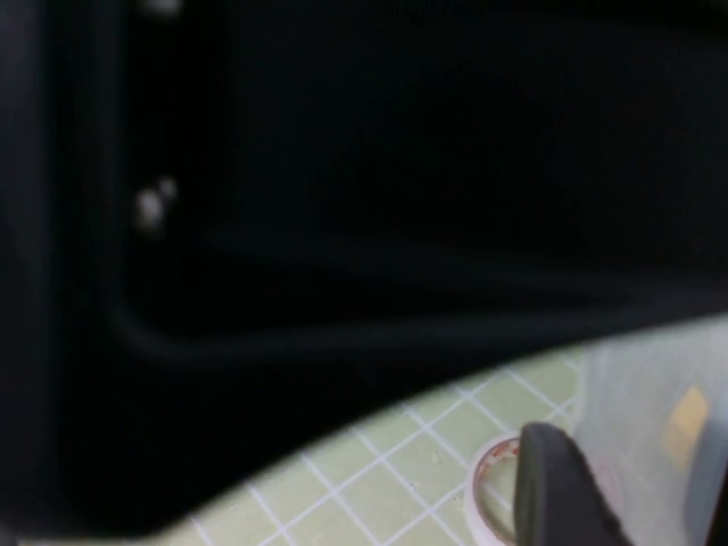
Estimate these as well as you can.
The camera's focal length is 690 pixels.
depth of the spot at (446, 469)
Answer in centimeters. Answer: Looking through the camera, the spot at (446, 469) is about 45.1cm away.
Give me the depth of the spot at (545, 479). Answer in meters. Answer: The range from the camera to the spot at (545, 479) is 0.092m.
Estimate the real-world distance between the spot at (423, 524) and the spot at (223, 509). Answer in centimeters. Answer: The Euclidean distance from the spot at (423, 524) to the spot at (223, 509) measures 12.6cm.
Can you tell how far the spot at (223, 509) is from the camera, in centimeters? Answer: The estimated depth of the spot at (223, 509) from the camera is 43.8cm.
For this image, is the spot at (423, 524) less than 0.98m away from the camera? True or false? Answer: true
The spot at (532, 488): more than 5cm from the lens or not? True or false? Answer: true
